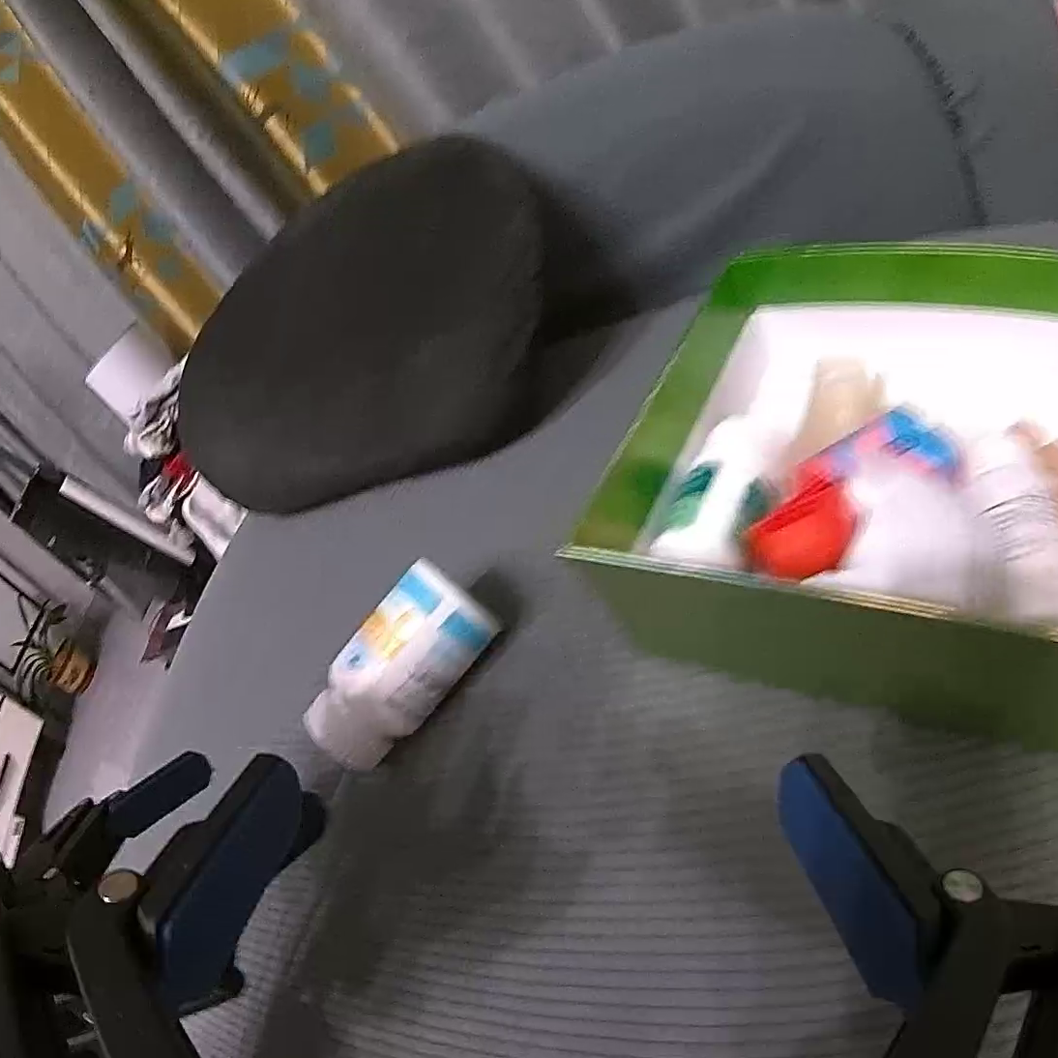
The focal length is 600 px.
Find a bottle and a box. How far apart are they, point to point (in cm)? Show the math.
Bottle: at (402, 662), depth ≈ 25.2 cm
Box: at (862, 667), depth ≈ 16.0 cm
Offset in the image plane ≈ 15.7 cm
Depth offset = 25.2 - 16.0 = 9.2 cm
Straight-line distance = sqrt(offset in the image plane^2 + depth offset^2) = sqrt(15.7^2 + 9.2^2) = 18.2 cm
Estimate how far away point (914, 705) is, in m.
0.162
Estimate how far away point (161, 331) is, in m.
0.988
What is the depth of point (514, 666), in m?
0.273
